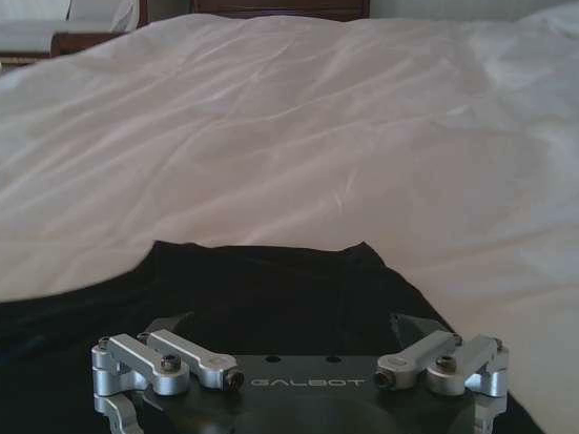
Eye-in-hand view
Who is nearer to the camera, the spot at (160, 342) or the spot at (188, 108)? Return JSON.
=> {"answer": "spot at (160, 342)"}
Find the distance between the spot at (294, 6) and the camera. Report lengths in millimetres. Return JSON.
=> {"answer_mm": 2569}
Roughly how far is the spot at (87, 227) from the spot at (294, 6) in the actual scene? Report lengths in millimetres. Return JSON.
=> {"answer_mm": 2603}
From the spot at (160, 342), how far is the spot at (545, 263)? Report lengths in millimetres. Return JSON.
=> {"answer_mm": 275}
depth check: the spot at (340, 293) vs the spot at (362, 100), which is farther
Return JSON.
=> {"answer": "spot at (362, 100)"}
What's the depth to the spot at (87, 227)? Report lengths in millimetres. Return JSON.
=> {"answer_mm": 328}
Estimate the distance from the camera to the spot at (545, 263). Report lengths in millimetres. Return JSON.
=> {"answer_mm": 296}
